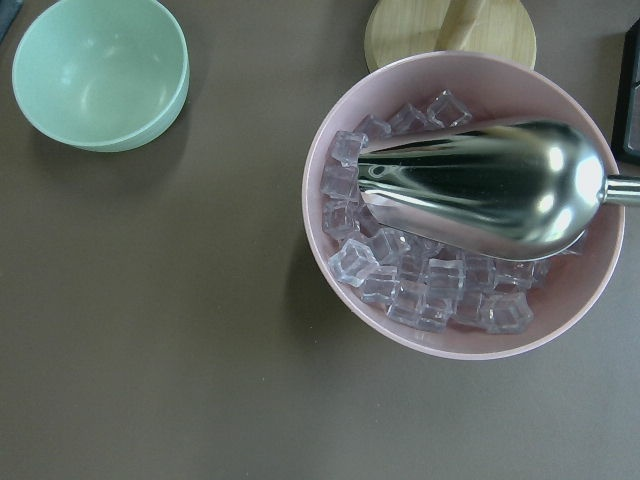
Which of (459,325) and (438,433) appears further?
(438,433)

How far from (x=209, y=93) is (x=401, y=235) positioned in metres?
0.218

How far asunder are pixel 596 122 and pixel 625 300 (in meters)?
0.153

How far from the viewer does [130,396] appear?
35.5 cm

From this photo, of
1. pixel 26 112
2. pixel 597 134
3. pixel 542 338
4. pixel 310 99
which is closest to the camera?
pixel 542 338

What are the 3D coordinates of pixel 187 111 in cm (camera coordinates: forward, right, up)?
(40.3, -11.6, 11.1)

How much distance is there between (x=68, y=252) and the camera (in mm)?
378

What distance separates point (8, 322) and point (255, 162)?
23.5 cm

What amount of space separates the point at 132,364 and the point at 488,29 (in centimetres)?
41.0

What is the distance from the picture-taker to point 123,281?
1.225 ft

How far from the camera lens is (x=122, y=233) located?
38.1 centimetres

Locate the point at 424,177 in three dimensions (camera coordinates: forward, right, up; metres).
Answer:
(0.288, 0.064, 0.038)

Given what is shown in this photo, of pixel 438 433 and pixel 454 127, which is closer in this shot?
pixel 454 127

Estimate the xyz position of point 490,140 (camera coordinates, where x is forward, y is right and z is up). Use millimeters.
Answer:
(280, 102, 59)

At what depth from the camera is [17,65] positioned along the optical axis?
35.0 centimetres

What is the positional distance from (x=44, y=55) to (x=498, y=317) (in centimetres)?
39.6

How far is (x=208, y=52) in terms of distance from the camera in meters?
0.414

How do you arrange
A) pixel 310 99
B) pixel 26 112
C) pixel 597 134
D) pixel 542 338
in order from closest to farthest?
pixel 542 338
pixel 597 134
pixel 26 112
pixel 310 99

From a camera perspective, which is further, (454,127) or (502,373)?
(502,373)

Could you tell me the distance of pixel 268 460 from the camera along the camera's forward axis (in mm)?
346

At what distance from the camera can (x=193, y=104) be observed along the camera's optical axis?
40.4cm

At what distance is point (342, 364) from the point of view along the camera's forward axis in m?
0.359

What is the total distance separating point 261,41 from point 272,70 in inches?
1.21
